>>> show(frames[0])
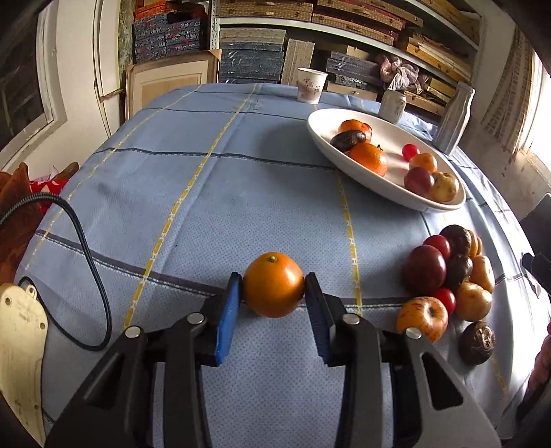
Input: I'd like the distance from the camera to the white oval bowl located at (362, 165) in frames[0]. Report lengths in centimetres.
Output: Around 18.1 cm.
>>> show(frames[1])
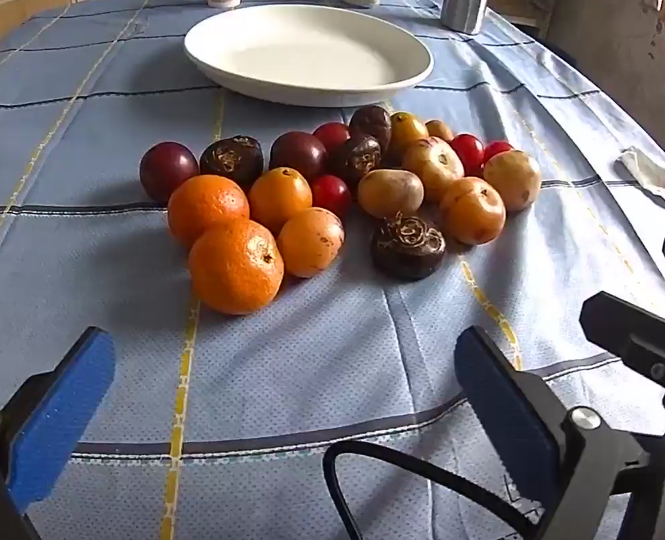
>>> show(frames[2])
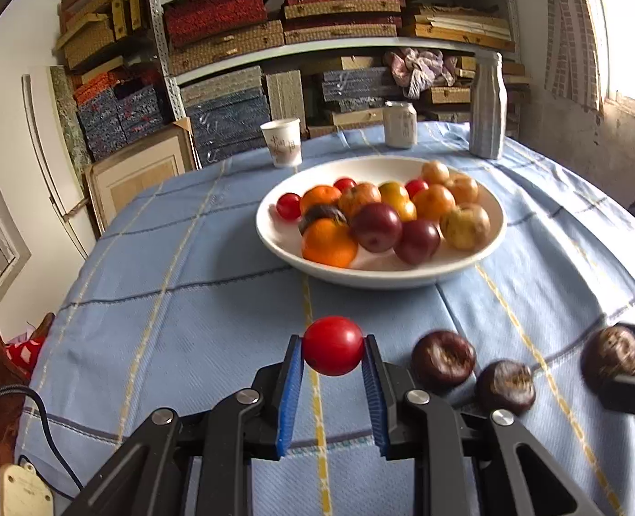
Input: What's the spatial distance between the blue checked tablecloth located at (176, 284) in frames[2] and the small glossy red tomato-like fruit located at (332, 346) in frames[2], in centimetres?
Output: Around 23.1 cm.
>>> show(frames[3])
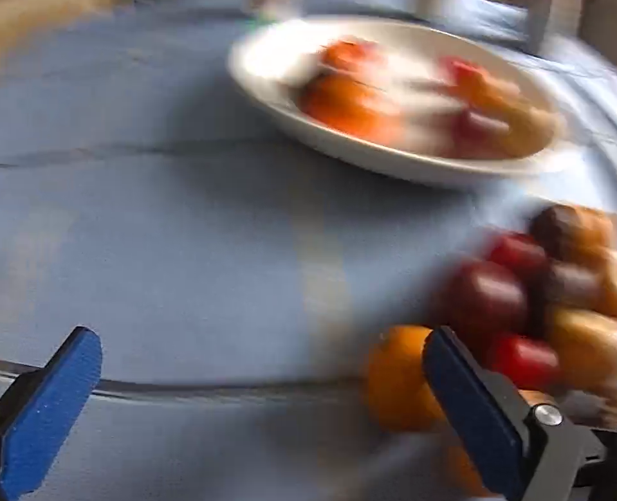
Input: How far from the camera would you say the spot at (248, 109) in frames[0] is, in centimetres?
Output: Around 36.1 cm.
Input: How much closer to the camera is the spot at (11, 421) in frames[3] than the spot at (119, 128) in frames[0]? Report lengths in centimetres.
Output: 22.3 cm.
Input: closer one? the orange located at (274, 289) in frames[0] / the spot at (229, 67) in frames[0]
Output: The orange located at (274, 289) in frames[0].
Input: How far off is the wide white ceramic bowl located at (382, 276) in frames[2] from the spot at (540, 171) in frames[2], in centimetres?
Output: Around 43.6 cm.
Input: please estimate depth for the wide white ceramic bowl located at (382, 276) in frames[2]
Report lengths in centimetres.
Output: Around 18.2 cm.
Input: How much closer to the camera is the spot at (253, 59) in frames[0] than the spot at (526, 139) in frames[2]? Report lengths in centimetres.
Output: 31.1 cm.
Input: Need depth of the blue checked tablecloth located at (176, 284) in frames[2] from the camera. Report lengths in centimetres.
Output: Around 27.5 cm.
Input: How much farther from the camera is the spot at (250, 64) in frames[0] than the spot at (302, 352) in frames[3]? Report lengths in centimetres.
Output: 84.8 cm.
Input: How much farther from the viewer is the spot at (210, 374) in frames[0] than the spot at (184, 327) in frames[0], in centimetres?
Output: Around 2.6 cm.
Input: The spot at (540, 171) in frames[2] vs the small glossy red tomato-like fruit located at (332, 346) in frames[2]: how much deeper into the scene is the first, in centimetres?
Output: Around 26.4 cm.
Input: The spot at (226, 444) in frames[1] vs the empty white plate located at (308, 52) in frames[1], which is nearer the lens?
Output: The spot at (226, 444) in frames[1].
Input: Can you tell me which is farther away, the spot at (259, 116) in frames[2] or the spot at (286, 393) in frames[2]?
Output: The spot at (259, 116) in frames[2].
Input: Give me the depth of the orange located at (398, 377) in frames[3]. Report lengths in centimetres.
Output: Around 12.2 cm.
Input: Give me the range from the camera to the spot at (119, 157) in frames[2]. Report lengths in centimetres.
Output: Around 107.3 cm.
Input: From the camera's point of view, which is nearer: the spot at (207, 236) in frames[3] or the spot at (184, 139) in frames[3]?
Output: The spot at (207, 236) in frames[3].
